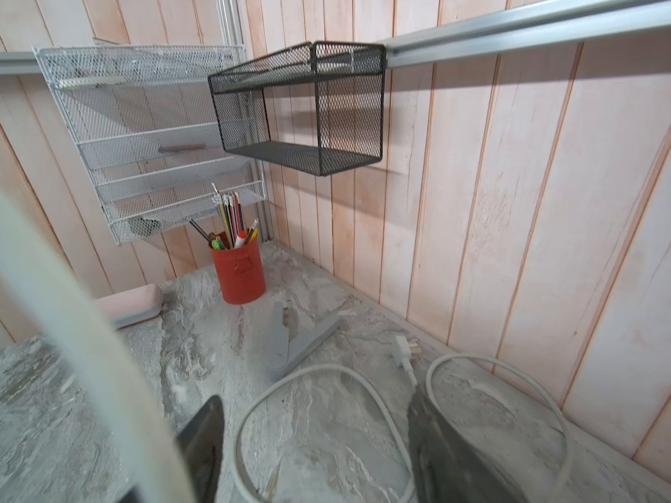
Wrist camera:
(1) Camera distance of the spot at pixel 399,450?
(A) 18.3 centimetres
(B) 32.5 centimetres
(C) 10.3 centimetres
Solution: B
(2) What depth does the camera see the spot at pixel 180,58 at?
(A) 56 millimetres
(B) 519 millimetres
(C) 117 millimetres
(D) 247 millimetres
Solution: B
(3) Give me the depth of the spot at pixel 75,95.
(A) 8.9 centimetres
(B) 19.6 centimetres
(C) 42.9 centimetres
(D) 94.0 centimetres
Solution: C
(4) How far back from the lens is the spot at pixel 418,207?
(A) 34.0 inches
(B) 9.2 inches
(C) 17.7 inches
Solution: C
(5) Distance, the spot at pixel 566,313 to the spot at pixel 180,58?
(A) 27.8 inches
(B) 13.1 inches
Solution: A
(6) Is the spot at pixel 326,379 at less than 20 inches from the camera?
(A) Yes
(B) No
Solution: A
